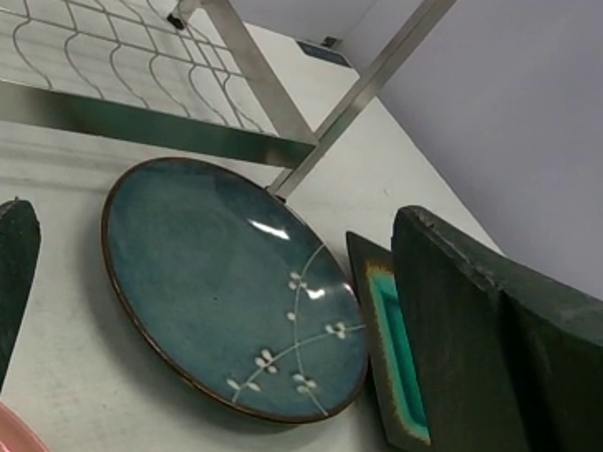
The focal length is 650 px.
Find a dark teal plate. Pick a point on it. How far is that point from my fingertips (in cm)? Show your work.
Where the fingertips would meet: at (210, 219), depth ≈ 14.9 cm
Dark teal plate: at (231, 287), depth ≈ 45.2 cm
Forward = object depth - fingertip depth = 45.2 - 14.9 = 30.3 cm
Right of the fingertips ≈ 0.3 cm
Down from the fingertips ≈ 8.1 cm
Distance = √(forward² + right² + down²) = √(30.3² + 0.3² + 8.1²) = 31.4 cm
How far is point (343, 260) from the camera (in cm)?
57.6
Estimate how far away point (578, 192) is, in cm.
78.5
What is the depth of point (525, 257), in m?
0.82
